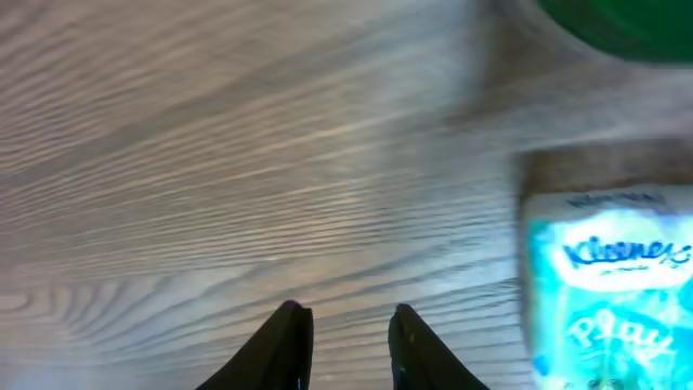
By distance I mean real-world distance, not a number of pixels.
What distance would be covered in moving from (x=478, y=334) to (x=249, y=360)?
130mm

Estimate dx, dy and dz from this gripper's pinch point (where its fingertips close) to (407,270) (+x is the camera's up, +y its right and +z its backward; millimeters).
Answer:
(0, 29, -66)

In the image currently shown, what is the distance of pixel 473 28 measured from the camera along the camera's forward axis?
0.12 metres

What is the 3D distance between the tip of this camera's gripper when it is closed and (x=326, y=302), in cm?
9.5

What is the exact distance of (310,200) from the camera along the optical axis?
16.5cm

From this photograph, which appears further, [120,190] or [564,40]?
[120,190]

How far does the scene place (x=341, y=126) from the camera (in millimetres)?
145

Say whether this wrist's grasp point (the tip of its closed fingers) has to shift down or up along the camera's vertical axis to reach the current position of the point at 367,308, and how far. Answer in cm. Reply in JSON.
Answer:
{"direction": "down", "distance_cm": 2.3}

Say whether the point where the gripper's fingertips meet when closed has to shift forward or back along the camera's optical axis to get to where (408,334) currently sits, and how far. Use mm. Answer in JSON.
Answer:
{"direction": "back", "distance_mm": 21}

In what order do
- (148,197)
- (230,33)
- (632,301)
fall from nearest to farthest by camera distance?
(632,301)
(230,33)
(148,197)

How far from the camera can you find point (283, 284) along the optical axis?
0.19 m

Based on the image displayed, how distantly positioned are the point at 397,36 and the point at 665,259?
0.11 m

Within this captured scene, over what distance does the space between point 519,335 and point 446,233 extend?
58mm

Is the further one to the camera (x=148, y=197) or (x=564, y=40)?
(x=148, y=197)

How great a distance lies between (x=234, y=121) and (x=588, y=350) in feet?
0.54

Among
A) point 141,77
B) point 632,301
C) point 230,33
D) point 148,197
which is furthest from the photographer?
point 148,197

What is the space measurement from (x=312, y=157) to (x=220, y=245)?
0.08m

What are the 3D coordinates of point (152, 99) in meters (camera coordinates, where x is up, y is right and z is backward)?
(0.048, -0.097, -0.174)

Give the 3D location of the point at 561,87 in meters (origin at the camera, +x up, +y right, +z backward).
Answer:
(0.036, 0.070, -0.114)

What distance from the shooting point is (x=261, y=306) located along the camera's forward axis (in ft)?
0.67

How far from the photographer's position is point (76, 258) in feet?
0.84

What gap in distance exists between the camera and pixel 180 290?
0.743 ft

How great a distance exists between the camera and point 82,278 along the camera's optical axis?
263 millimetres

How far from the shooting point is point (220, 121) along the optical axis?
165mm

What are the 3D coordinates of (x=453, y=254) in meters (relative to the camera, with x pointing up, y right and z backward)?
(-0.025, 0.045, -0.150)

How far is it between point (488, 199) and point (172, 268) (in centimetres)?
19.0

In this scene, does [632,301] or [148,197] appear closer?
[632,301]
